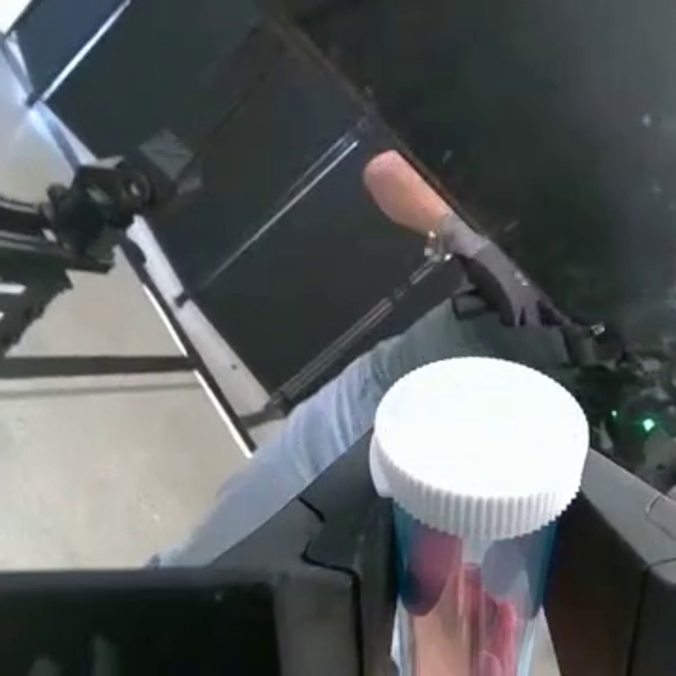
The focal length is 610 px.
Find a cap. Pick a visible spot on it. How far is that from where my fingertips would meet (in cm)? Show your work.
Where the fingertips would meet: pixel (457, 450), depth ≈ 11.0 cm
Cap: pixel (479, 447), depth ≈ 7.2 cm
Forward = object depth − fingertip depth = 7.2 − 11.0 = -3.8 cm
Right of the fingertips ≈ -0.1 cm
Down from the fingertips ≈ -0.7 cm
Straight-line distance = √(forward² + right² + down²) = √((-3.8)² + (-0.1)² + (-0.7)²) = 3.9 cm
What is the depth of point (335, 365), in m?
2.258
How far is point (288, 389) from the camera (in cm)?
231.2
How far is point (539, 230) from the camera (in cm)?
5.8
